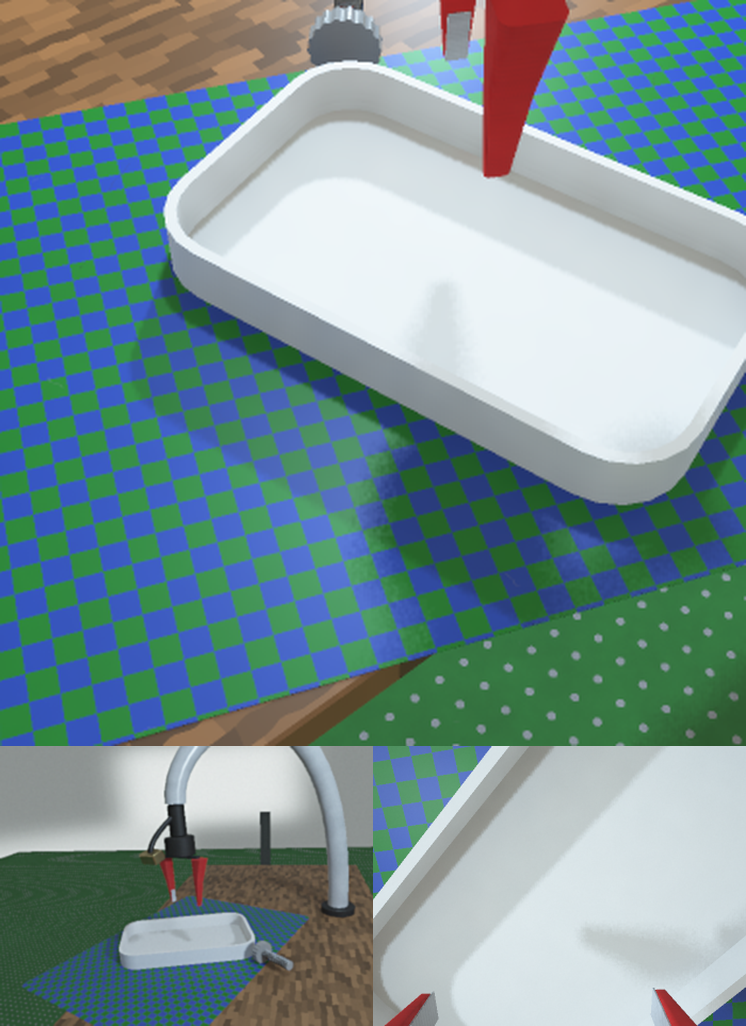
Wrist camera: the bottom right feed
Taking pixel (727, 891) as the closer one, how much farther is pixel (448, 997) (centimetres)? 3.5 centimeters
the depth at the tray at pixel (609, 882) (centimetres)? 22.7 centimeters
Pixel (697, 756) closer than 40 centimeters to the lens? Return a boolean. true
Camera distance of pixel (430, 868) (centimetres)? 23.7 centimeters
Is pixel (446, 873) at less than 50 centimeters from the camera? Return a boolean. true
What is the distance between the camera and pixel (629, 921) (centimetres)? 23.1 centimeters
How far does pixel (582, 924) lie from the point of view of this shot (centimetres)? 23.5 centimeters
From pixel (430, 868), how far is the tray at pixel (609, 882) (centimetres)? 11.8 centimeters
